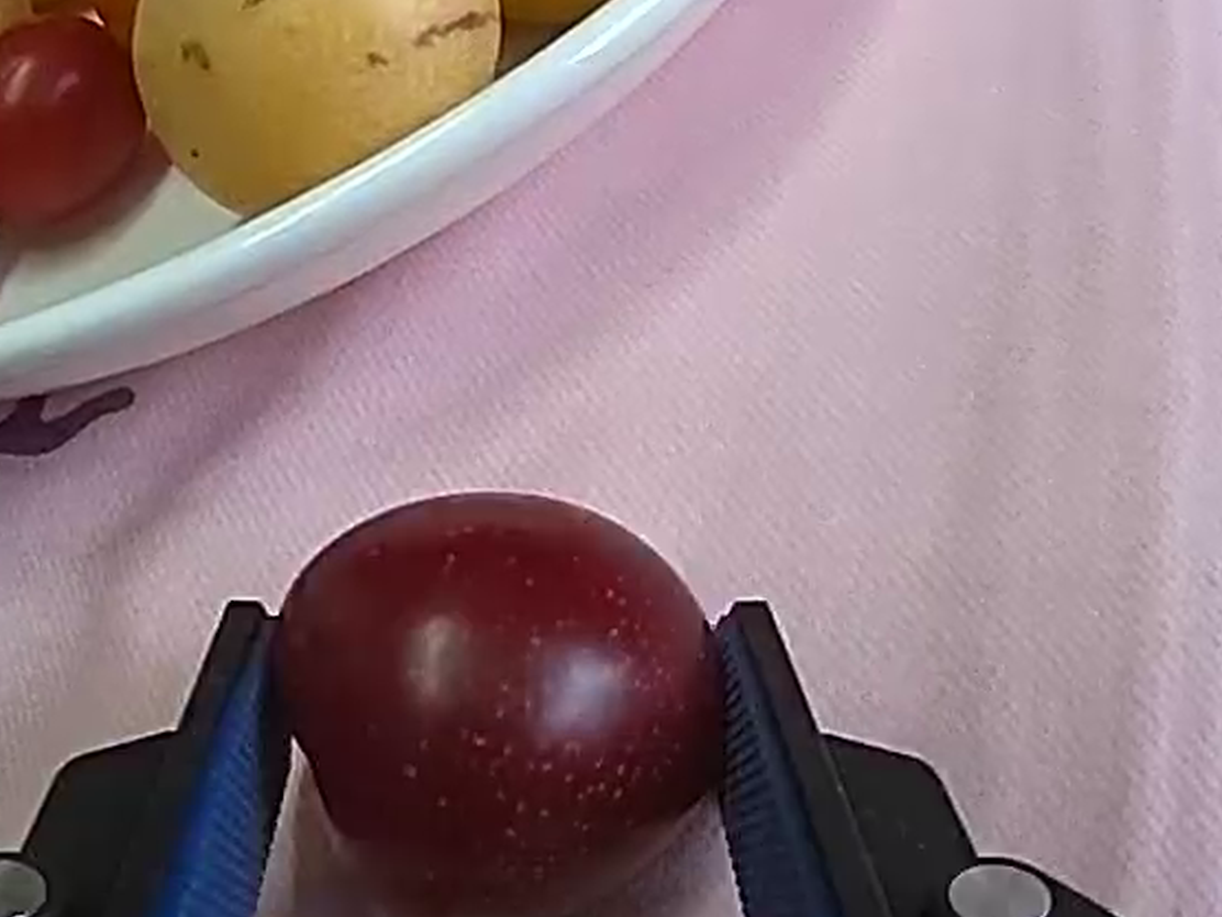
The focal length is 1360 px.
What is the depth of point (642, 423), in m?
0.152
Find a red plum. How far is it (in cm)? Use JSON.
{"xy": [497, 693], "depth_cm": 10.0}
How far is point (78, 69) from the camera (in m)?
0.180
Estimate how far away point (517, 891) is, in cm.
10.3
